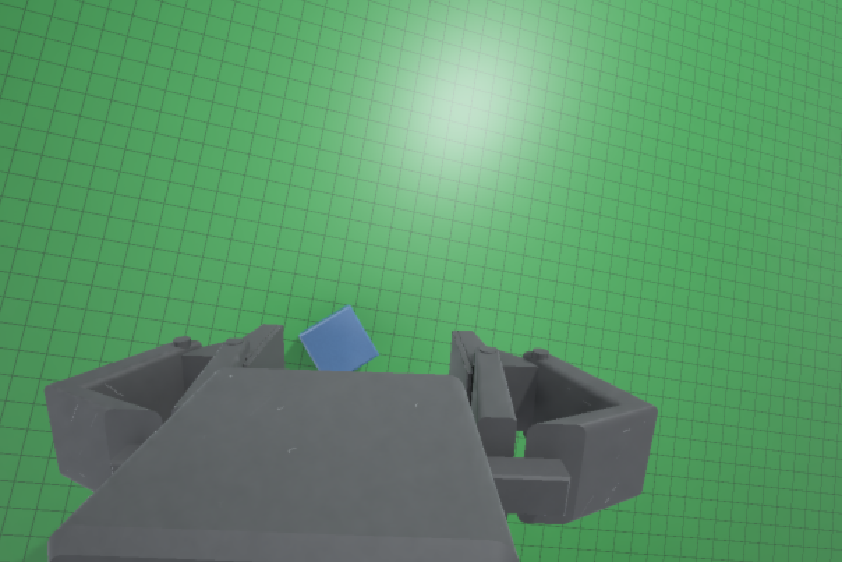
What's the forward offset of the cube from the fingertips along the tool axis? 1.7 inches
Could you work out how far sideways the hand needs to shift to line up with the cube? left: 0.7 inches
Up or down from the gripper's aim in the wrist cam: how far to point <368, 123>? up: 3.6 inches
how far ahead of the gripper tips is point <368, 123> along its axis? 4.2 inches
